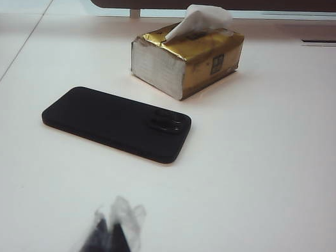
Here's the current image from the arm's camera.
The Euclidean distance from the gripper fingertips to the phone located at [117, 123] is 0.229 m.
